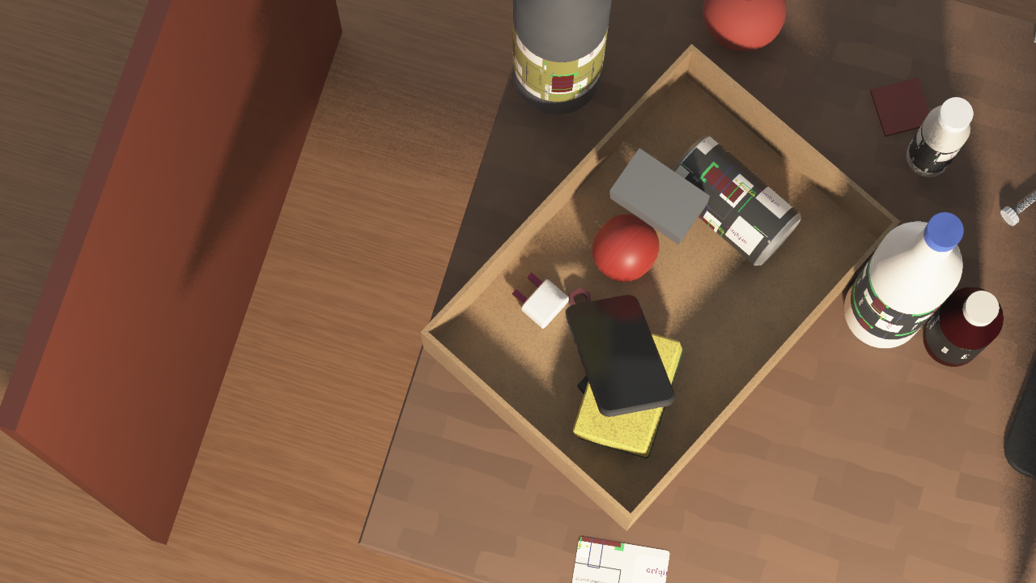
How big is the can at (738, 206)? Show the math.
Actual size ≈ 12.4 cm
Edges: (681, 157), (781, 243)
Size in the image = √((781 - 681)² + (243 - 157)²) = 132 px
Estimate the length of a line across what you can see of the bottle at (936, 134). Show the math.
Actual size ≈ 4.2 cm
Edges: (921, 124), (959, 149)
Size in the image = √((959 - 921)² + (149 - 124)²) = 45 px
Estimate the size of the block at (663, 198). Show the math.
Actual size ≈ 8.0 cm
Edges: (622, 171), (694, 220)
Size in the image = √((694 - 622)² + (220 - 171)²) = 87 px
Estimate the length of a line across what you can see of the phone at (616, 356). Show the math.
Actual size ≈ 7.1 cm
Edges: (583, 368), (654, 343)
Size in the image = √((654 - 583)² + (368 - 343)²) = 75 px
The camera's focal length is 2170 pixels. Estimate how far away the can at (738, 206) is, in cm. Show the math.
Distance = focal length × actual size / size in the image = 2170 × 12.4 / 132 = 203.8 cm
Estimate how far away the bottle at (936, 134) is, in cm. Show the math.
Distance = focal length × actual size / size in the image = 2170 × 4.2 / 45 = 202.5 cm
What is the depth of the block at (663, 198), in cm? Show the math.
Distance = focal length × actual size / size in the image = 2170 × 8.0 / 87 = 199.5 cm
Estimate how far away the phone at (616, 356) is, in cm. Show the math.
Distance = focal length × actual size / size in the image = 2170 × 7.1 / 75 = 205.4 cm
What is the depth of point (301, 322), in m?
2.78
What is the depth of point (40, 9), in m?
2.88
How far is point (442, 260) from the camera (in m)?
2.80
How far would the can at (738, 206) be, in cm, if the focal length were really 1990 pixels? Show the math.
Distance = focal length × actual size / size in the image = 1990 × 12.4 / 132 = 186.9 cm
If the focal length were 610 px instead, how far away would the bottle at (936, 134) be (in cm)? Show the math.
Distance = focal length × actual size / size in the image = 610 × 4.2 / 45 = 56.9 cm
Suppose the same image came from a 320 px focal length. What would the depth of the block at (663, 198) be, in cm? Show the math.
Distance = focal length × actual size / size in the image = 320 × 8.0 / 87 = 29.4 cm
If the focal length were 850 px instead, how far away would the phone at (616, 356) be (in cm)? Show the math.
Distance = focal length × actual size / size in the image = 850 × 7.1 / 75 = 80.5 cm
